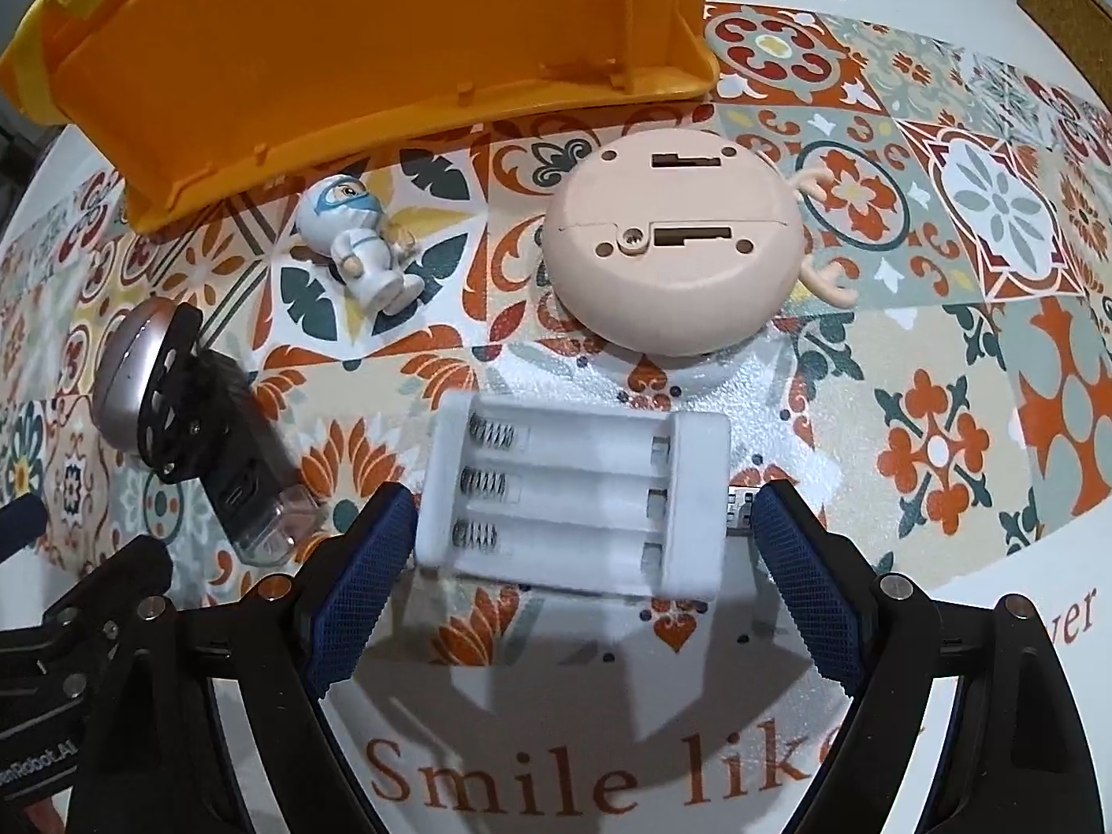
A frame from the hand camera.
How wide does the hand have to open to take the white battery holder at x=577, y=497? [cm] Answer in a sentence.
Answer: The estimated width of the white battery holder at x=577, y=497 is 4.8 cm.
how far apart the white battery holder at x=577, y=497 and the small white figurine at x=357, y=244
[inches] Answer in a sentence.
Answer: A string stretched from the white battery holder at x=577, y=497 to the small white figurine at x=357, y=244 would measure 3.7 in.
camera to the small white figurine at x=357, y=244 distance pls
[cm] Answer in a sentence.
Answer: In camera coordinates, the small white figurine at x=357, y=244 has a depth of 12.9 cm.
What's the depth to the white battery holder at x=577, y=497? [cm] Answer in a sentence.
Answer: The range from the camera to the white battery holder at x=577, y=497 is 12.0 cm.
